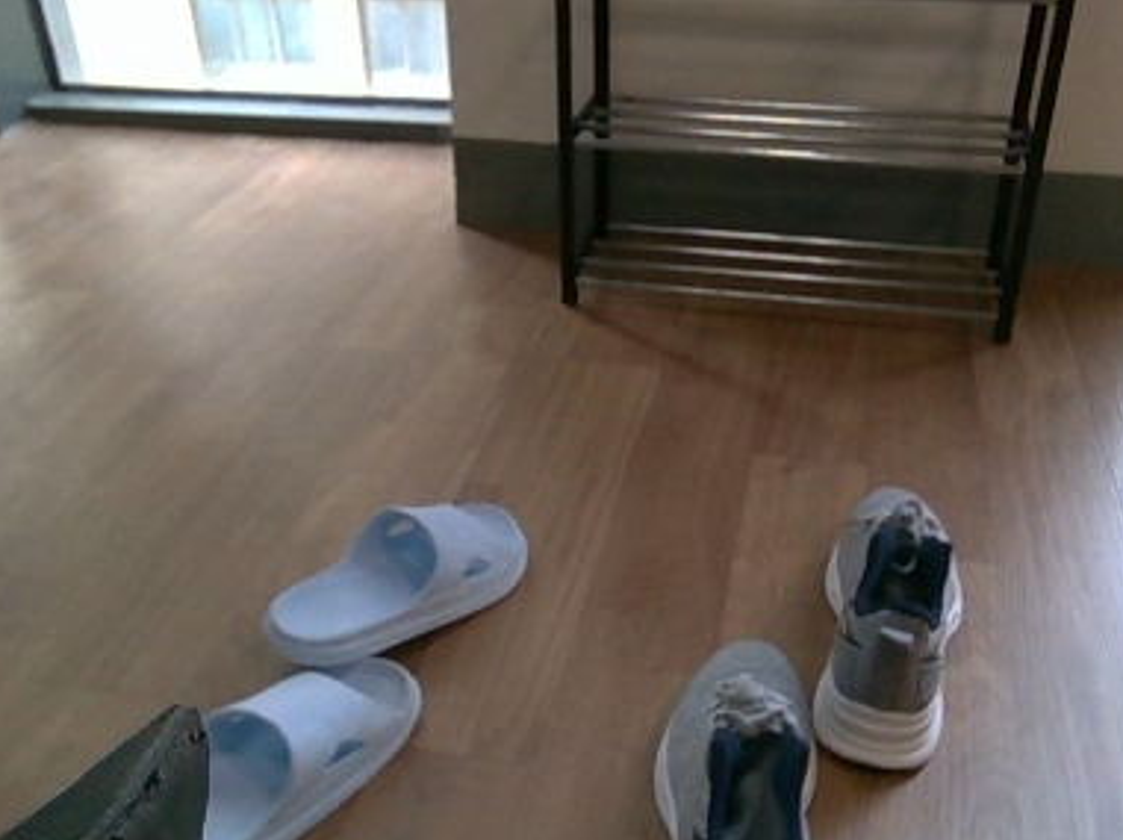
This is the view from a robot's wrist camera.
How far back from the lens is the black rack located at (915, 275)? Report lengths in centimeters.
142.5 cm
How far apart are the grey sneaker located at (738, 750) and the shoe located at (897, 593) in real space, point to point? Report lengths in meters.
0.205 m
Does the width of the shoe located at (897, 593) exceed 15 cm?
No
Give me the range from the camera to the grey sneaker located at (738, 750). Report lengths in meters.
0.577 m
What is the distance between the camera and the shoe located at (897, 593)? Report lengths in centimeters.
73.3 cm
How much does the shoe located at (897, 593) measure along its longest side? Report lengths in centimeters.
18.0 cm
